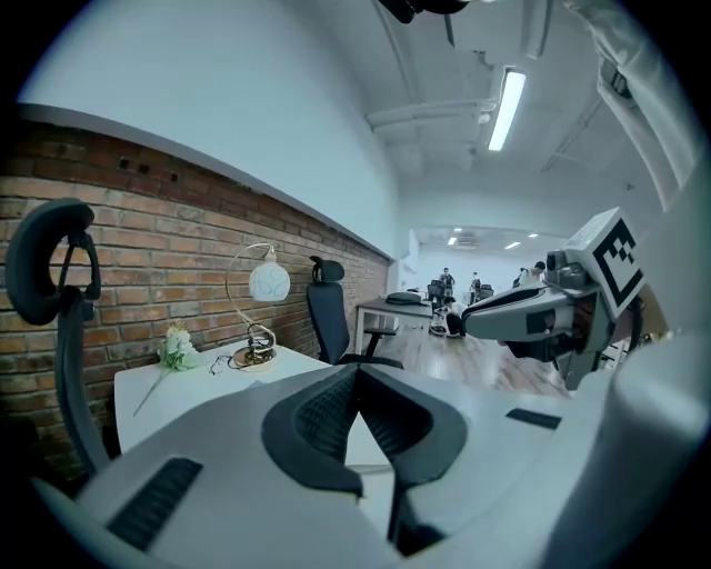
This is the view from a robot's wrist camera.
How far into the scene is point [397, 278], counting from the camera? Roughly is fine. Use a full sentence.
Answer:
From the lens, point [397, 278] is about 296 centimetres away.
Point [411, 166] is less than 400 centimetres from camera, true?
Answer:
Yes
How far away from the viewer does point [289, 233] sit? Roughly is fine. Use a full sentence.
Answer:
Measured from the camera, point [289, 233] is 89 centimetres away.
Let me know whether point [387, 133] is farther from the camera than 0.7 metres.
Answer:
Yes
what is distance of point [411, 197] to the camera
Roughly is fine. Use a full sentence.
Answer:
From where the picture was taken, point [411, 197] is about 283 centimetres away.
